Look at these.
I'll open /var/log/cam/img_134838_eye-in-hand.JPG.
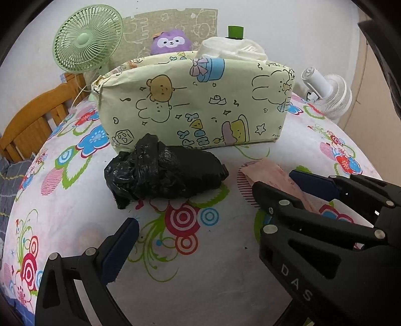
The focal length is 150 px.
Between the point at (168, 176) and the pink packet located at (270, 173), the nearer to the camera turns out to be the point at (168, 176).
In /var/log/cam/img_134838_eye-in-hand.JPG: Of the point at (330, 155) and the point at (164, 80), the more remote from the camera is the point at (330, 155).
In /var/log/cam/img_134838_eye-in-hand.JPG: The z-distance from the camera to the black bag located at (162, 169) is 11.6 cm.
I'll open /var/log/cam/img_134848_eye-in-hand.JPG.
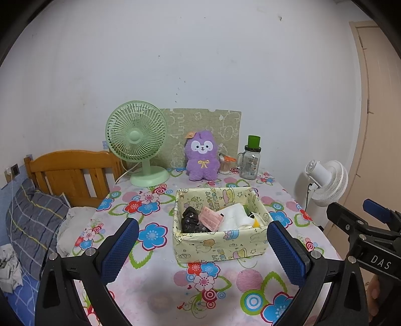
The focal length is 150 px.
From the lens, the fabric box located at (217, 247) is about 26.2 cm away.
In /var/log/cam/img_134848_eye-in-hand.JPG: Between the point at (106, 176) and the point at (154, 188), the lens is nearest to the point at (154, 188).
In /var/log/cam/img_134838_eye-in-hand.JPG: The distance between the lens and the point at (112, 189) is 11.4 cm.
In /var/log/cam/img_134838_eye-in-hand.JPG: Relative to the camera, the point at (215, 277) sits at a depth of 9.0 cm.
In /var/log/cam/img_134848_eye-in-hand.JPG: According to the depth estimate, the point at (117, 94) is 56.7 cm from the camera.
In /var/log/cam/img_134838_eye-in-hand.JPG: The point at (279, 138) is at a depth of 18.9 cm.
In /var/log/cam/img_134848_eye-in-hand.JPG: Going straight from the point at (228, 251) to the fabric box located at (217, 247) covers 3.0 cm.
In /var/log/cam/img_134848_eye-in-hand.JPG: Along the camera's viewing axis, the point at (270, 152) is 76.6 cm out.
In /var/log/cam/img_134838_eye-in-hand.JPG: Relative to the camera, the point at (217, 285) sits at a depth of 8.6 cm.
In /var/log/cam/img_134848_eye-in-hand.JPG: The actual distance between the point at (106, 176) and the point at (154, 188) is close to 37.6 cm.
